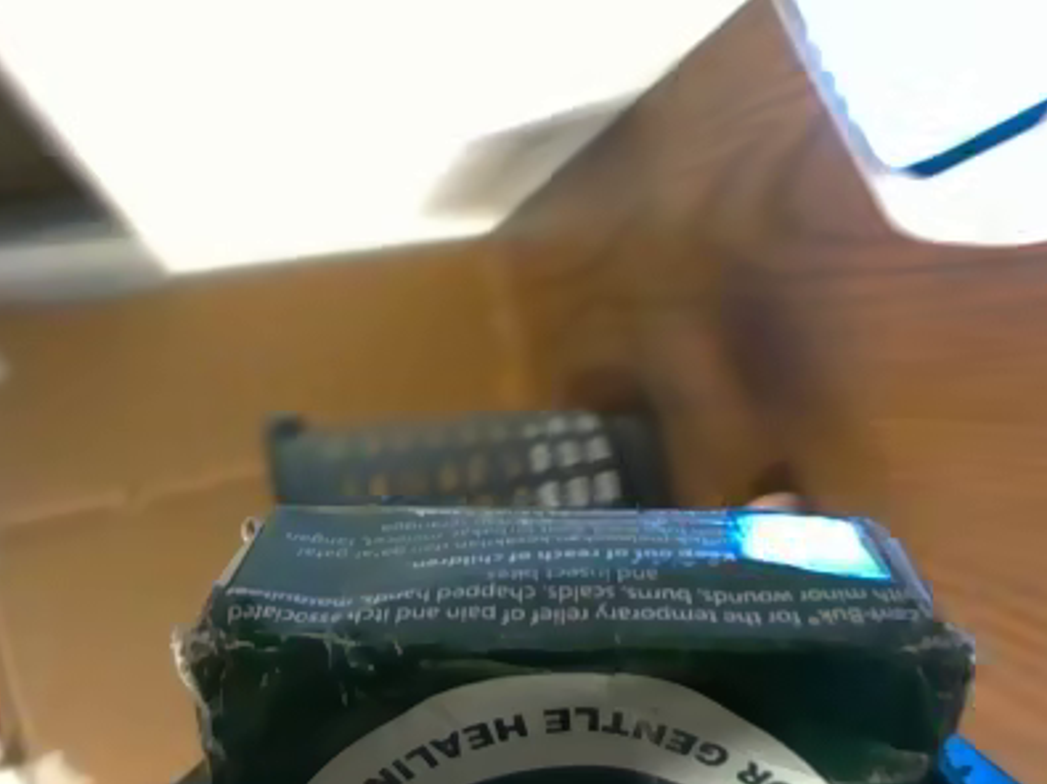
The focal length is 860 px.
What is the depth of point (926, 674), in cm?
6.7
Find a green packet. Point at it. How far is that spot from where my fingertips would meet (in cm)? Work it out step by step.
Where the fingertips would meet: pixel (541, 775), depth ≈ 9.5 cm
Green packet: pixel (579, 724), depth ≈ 6.7 cm
Ahead = object depth − fingertip depth = 6.7 − 9.5 = -2.8 cm
Right of the fingertips ≈ 0.3 cm
Down from the fingertips ≈ -1.4 cm
Distance = √(ahead² + right² + down²) = √((-2.8)² + 0.3² + (-1.4)²) = 3.1 cm
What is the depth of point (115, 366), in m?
0.915
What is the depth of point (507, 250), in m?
0.931
